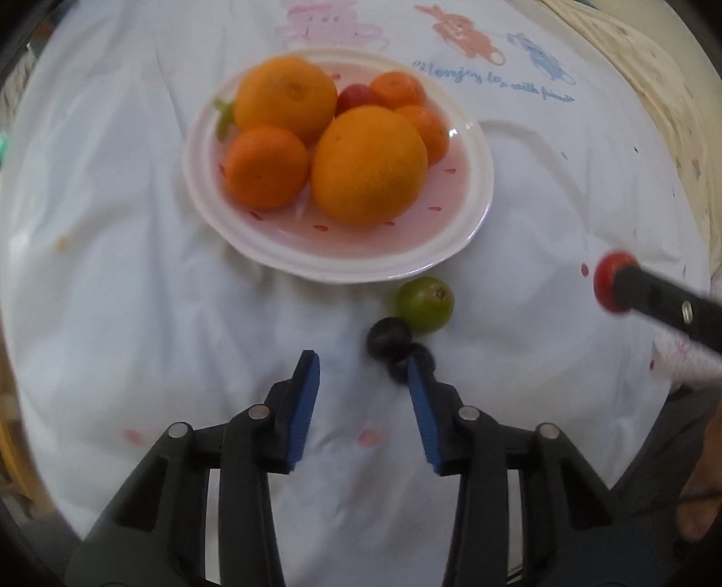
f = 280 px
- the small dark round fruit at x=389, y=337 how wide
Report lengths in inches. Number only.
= 0.9
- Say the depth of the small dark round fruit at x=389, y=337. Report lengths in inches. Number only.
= 5.4
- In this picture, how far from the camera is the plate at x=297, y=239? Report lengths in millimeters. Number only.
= 142
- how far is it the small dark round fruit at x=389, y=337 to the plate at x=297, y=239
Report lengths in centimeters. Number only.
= 6.9
